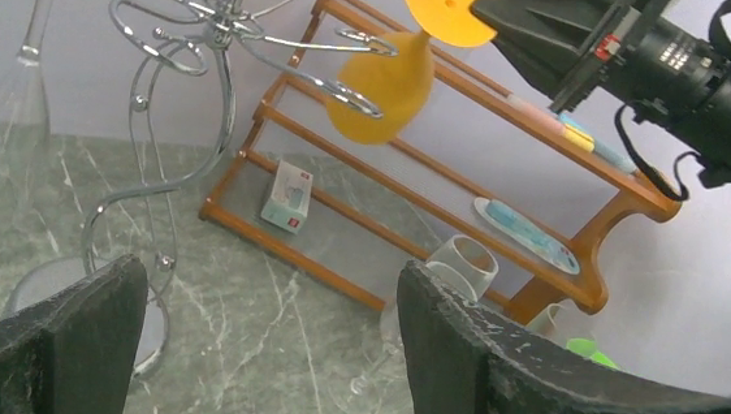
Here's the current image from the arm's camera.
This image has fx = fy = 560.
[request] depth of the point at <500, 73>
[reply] 98.2 cm.
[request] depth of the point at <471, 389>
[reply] 9.0 cm.
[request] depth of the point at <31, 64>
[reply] 30.8 cm.
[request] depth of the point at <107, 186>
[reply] 63.8 cm.
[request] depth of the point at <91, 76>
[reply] 64.1 cm.
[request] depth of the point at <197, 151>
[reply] 79.7 cm.
